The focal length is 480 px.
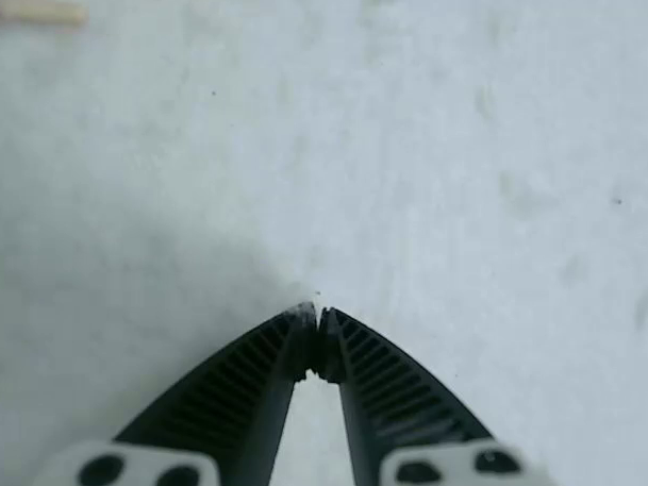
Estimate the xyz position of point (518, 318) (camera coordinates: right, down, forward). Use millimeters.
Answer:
(71, 28, 174)

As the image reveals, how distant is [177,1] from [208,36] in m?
0.012

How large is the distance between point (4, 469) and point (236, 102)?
4.60 inches

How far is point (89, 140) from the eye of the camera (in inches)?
5.19

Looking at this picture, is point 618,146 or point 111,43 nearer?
point 111,43

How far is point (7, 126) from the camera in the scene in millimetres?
127

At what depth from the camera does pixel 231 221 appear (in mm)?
142

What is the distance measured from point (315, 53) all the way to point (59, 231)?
0.288 feet

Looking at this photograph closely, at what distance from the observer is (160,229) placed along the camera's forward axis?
137 millimetres

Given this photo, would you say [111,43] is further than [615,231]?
No

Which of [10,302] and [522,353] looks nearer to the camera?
[10,302]

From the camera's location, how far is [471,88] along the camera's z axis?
0.161 metres

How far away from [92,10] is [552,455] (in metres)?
0.211

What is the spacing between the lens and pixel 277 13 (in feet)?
0.469

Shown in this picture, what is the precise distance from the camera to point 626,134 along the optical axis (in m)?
0.183

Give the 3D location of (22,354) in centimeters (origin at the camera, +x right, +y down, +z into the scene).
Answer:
(-7.8, 2.9, 12.8)

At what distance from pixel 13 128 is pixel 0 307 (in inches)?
1.82

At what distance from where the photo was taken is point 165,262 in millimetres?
137

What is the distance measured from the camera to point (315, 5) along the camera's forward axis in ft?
0.478

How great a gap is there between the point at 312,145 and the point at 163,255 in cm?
5.4

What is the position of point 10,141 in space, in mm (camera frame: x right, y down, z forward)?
(-81, -26, 127)
